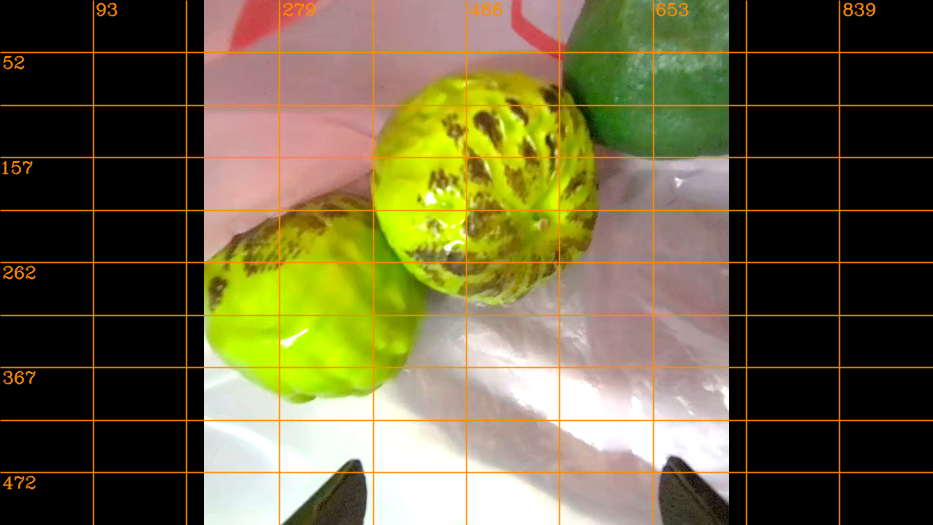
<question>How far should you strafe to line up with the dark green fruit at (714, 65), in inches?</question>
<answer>Right by 2.2 inches</answer>
